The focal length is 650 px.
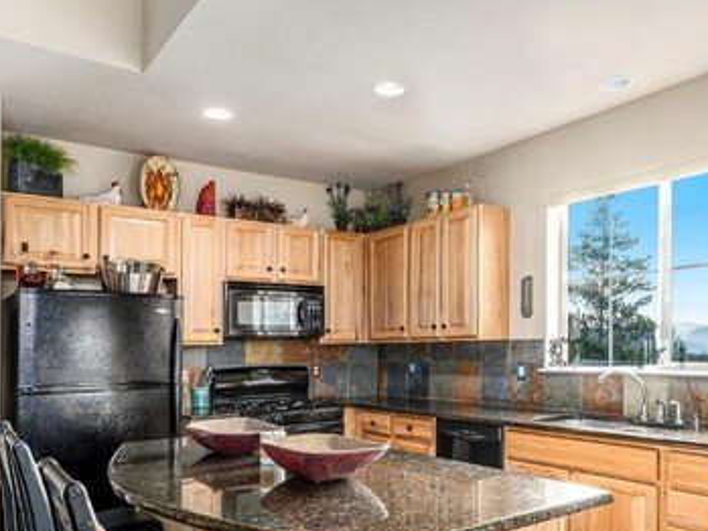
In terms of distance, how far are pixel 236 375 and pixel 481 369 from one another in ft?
6.00

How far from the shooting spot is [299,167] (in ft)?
16.7

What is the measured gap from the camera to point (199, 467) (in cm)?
212

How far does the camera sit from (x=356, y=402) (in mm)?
4938

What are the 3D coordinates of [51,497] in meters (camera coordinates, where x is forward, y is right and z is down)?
(1.43, -0.63, 0.50)

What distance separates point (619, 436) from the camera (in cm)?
286

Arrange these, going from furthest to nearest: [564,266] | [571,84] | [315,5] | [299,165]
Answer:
[299,165] → [564,266] → [571,84] → [315,5]

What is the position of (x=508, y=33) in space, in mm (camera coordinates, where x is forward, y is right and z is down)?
(2828, 669, -984)

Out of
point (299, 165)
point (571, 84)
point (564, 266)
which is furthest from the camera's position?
point (299, 165)

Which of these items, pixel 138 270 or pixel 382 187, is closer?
pixel 138 270

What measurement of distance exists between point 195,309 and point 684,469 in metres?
3.20

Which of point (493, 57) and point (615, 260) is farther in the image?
point (615, 260)

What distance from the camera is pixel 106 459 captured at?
3573 millimetres

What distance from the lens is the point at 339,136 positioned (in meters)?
4.31

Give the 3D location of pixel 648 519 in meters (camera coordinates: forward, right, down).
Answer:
(2.71, 1.33, 1.15)

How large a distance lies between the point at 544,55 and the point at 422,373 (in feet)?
9.38

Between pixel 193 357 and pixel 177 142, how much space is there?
1.51 m

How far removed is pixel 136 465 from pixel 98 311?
1.65 metres

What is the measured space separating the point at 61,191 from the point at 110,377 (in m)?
1.32

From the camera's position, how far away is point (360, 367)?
5586 millimetres

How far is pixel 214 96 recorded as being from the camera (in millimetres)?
3702

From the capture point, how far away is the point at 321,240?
202 inches

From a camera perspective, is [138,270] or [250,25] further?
[138,270]
